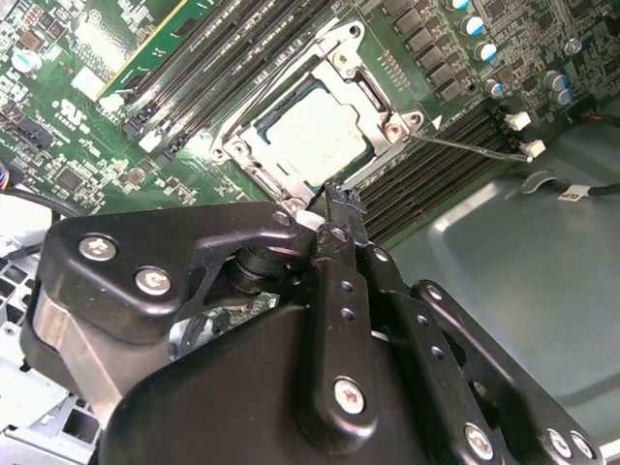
[request] What is the distance between the camera and the thin metal lever located at [465, 145]?
[reply] 21.5 cm
[request] In this picture, how far from the camera is pixel [430, 116]?
[reply] 20.8 cm
[request] How far off is the cpu cover located at [380, 95] from whoever took this picture?
[reply] 19.4 cm
[request] From where the camera stands, is pixel [511, 167] or pixel [405, 329] closer?
[reply] Pixel [405, 329]
[request] I want to know how far the cpu cover located at [380, 95] is from pixel [264, 175].
[reply] 7.4 cm
[request] How far from the camera would you say pixel [258, 356] is?
[reply] 7.0 cm
[request] I'm wondering how far the thin metal lever located at [465, 145] is from pixel [41, 156].
[reply] 23.4 cm
[request] Please report the distance between the lens and pixel [264, 175].
[reply] 21.5 cm
